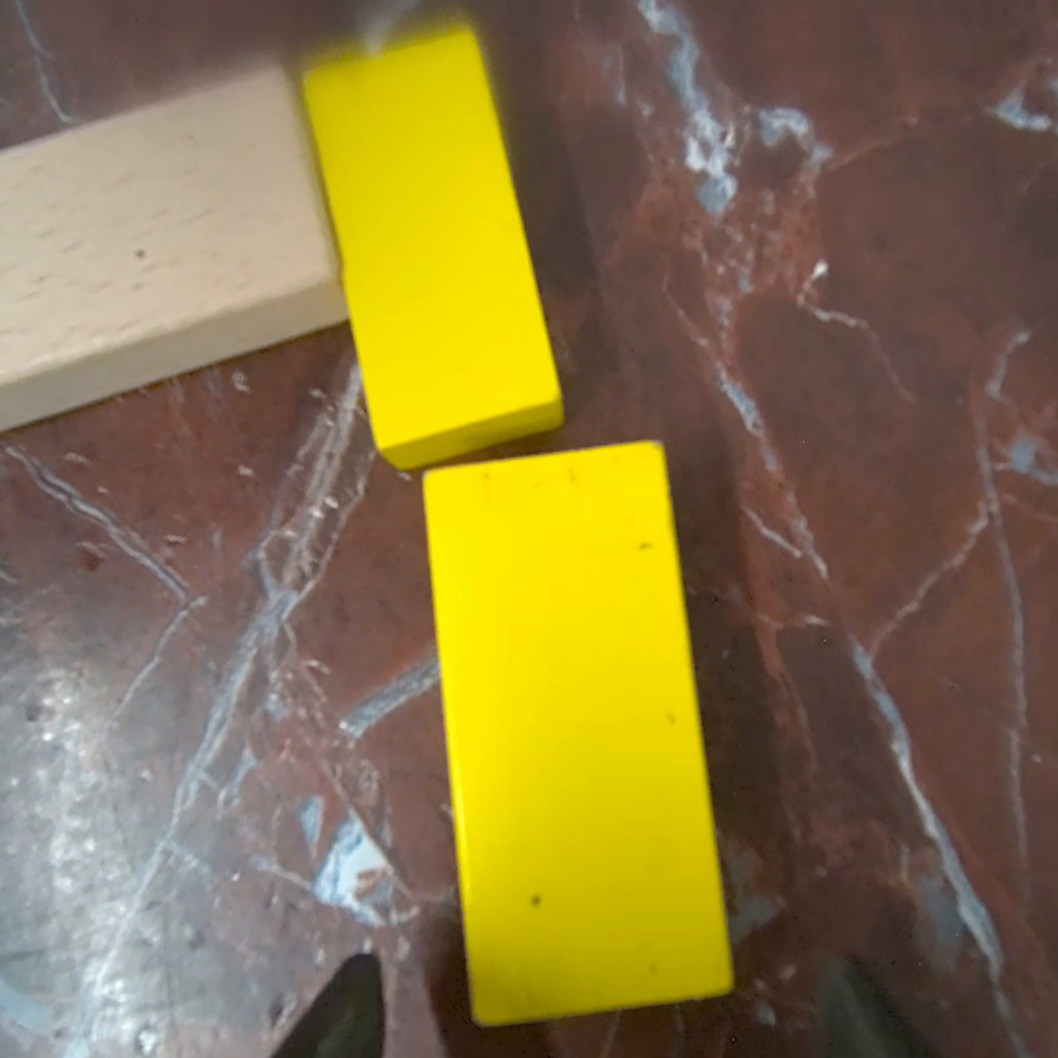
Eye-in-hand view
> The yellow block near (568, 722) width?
around 3.0 cm
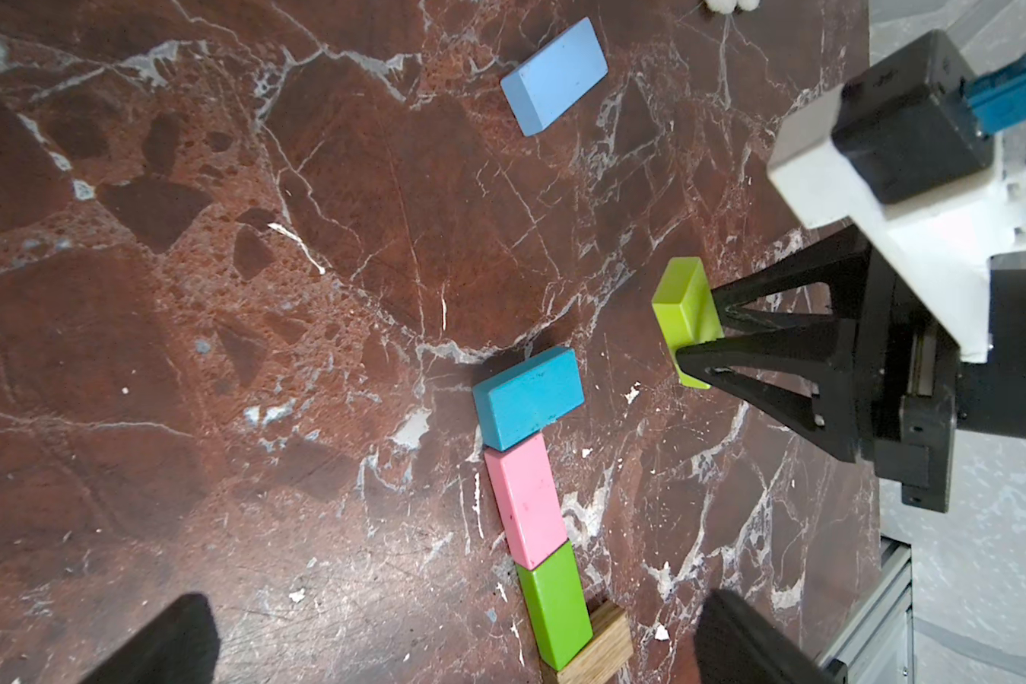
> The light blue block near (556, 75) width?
around 3.0 cm
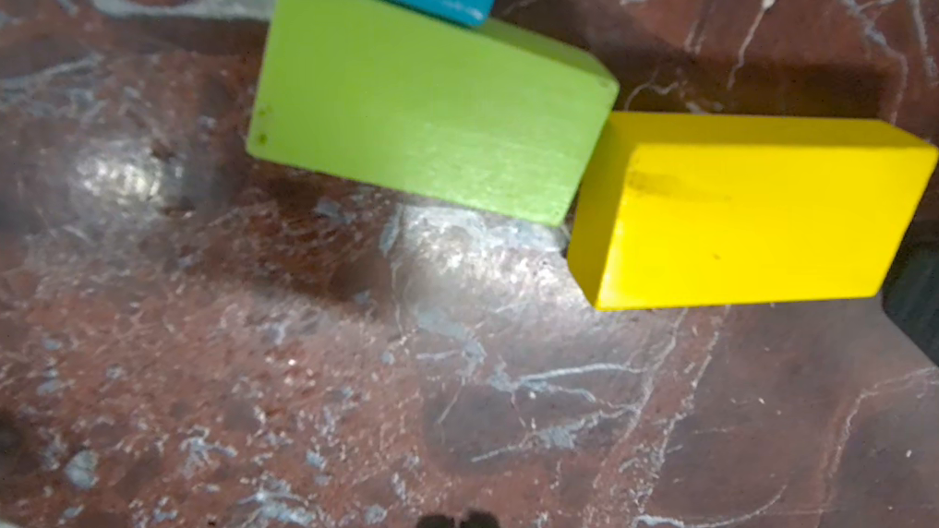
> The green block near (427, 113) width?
around 2.4 cm
